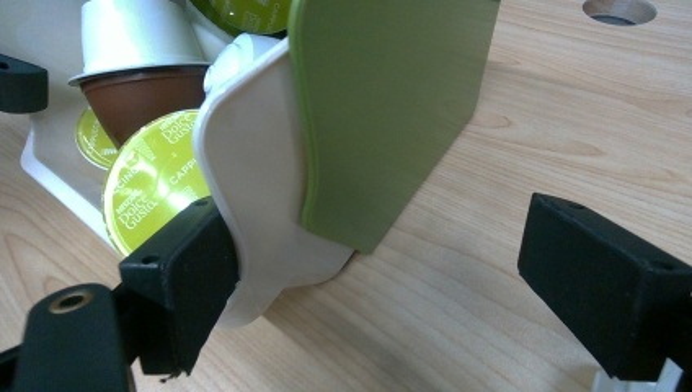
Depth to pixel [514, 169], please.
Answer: ~7.7in
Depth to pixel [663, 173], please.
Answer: ~7.2in
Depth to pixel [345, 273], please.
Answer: ~6.6in
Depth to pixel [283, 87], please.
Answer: ~2.8in
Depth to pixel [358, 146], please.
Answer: ~4.5in
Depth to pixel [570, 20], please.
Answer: ~10.9in
